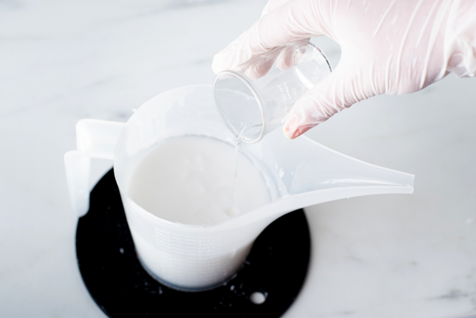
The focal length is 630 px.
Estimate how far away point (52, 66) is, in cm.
56.6
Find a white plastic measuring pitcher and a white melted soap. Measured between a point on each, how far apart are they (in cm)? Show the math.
White plastic measuring pitcher: at (238, 232), depth ≈ 39.5 cm
White melted soap: at (197, 182), depth ≈ 45.6 cm
Offset across the image ≈ 4.2 cm
Depth offset = 45.6 - 39.5 = 6.1 cm
Straight-line distance = √(offset across the image² + depth offset²) = √(4.2² + 6.1²) = 7.4 cm
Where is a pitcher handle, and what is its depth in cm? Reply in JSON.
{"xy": [86, 150], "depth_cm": 39.7}
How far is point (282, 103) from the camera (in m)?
0.404
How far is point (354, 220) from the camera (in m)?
0.507
